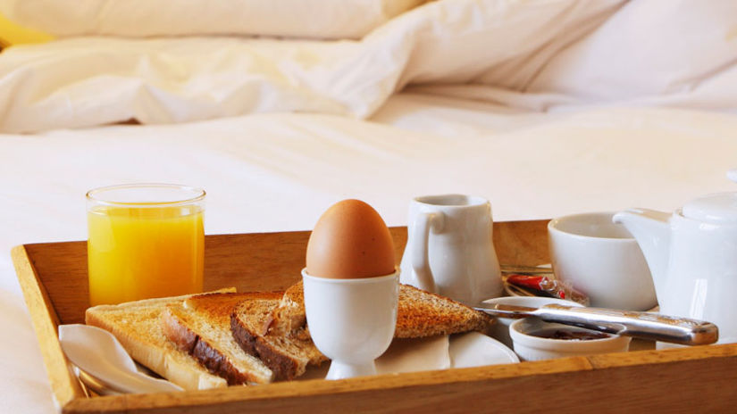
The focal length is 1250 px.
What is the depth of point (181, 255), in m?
0.79
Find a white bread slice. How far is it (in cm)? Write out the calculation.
Location: (153, 340)
Edges: (96, 306), (222, 386)
Size in pixels = sqrt((222 - 96)**2 + (386 - 306)**2) = 149 px
Actual size ~ 8.2 cm
Depth = focal length * actual size / size in pixels = 1250 * 8.2 / 149 = 68.8 cm
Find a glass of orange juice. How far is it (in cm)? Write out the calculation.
Location: (145, 242)
Edges: (89, 288), (204, 191)
Size in pixels = sqrt((204 - 89)**2 + (288 - 191)**2) = 150 px
Actual size ~ 9.4 cm
Depth = focal length * actual size / size in pixels = 1250 * 9.4 / 150 = 78.3 cm
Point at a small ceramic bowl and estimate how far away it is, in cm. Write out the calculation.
Location: (560, 345)
Edges: (510, 335), (629, 345)
Size in pixels = sqrt((629 - 510)**2 + (345 - 335)**2) = 119 px
Actual size ~ 6.2 cm
Depth = focal length * actual size / size in pixels = 1250 * 6.2 / 119 = 65.1 cm
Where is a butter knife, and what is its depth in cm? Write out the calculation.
Location: (615, 322)
Edges: (474, 308), (717, 335)
Size in pixels = sqrt((717 - 474)**2 + (335 - 308)**2) = 244 px
Actual size ~ 12.9 cm
Depth = focal length * actual size / size in pixels = 1250 * 12.9 / 244 = 66.1 cm
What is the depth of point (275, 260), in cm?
86.9
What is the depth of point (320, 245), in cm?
63.1
